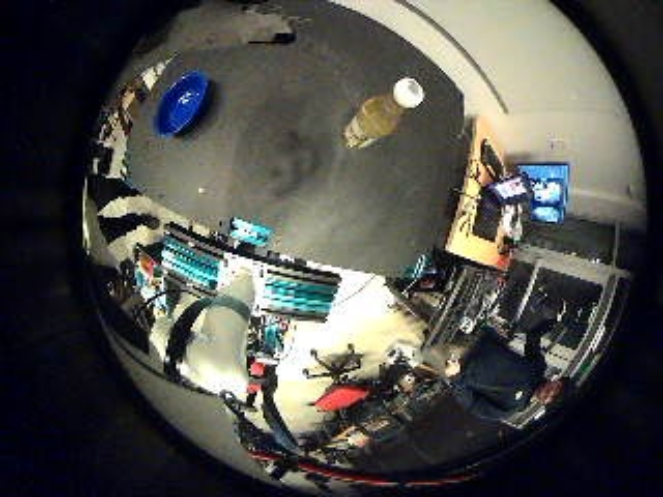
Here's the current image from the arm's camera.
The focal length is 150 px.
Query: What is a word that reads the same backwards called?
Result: A word that reads the same backwards is called a palindrome.
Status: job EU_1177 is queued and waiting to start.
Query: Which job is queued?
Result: The queued job is EU_1177.
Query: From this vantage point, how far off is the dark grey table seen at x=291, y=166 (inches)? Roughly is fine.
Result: About 13 in
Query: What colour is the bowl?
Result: Bright blue
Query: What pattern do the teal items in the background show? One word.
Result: Striped
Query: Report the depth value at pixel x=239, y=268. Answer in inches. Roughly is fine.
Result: About 14 in
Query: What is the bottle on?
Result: The bottle is on the dark grey table.
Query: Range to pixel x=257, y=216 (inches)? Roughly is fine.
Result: About 12 in
